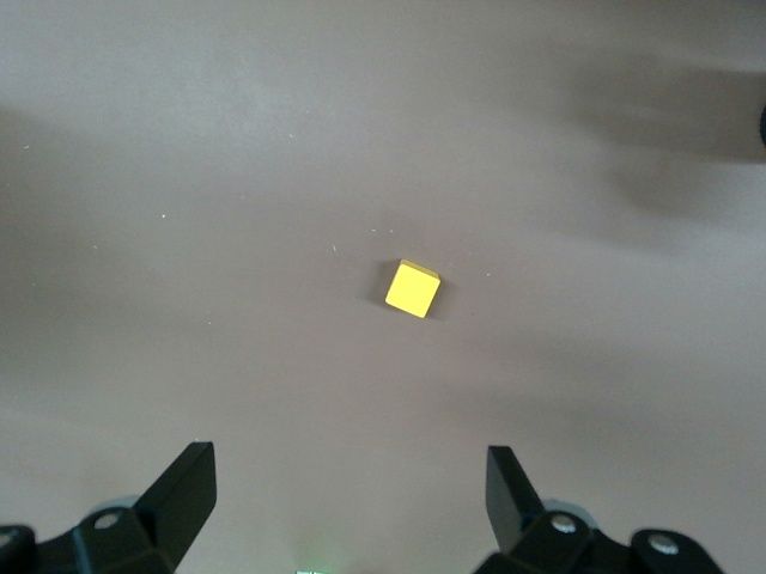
In the image from the wrist camera, what shift lines the gripper up on the block near (411, 289), in metres?
right 0.044m, up 0.013m
How far back from the lens is the block near (411, 289), in metres?
0.549m
